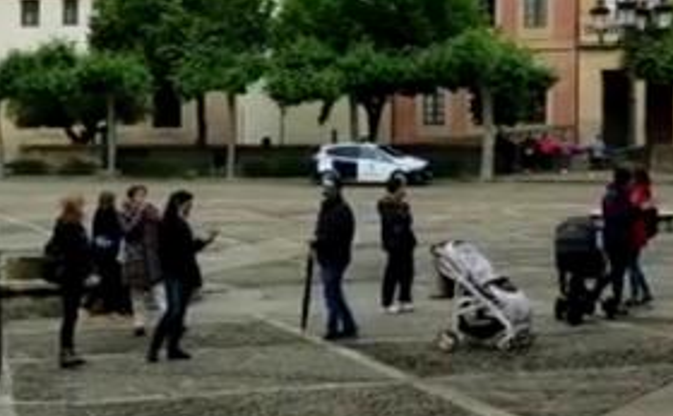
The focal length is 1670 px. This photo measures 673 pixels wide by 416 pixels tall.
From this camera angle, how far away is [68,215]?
46.8ft

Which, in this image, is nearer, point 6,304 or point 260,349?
point 260,349

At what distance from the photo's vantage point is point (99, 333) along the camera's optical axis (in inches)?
624

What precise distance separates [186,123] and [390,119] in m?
8.03

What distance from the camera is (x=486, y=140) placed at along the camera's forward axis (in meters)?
50.9

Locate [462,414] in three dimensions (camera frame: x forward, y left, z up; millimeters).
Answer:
(10725, -803, -1320)

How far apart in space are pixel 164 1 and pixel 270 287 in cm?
3903

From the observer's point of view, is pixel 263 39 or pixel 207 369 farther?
pixel 263 39

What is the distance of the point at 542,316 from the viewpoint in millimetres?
16651

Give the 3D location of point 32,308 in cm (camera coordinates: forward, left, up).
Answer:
(1780, 326, -108)

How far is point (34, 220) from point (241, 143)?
104ft

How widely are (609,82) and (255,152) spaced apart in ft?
42.9

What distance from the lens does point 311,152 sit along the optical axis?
56688 mm

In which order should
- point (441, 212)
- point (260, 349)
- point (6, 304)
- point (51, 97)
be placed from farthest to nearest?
point (51, 97) → point (441, 212) → point (6, 304) → point (260, 349)

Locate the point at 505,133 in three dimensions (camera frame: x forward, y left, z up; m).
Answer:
(57.73, -5.79, 2.55)

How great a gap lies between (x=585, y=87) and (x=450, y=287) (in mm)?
43566

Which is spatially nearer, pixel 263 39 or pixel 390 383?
pixel 390 383

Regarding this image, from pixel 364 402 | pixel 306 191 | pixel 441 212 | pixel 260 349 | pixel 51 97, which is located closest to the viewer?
pixel 364 402

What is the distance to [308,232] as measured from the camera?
97.0 ft

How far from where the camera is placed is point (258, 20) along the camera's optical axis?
58.5 meters

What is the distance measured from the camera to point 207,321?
16.8m

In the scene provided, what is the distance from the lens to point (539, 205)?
3720 centimetres

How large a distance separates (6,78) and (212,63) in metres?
7.03
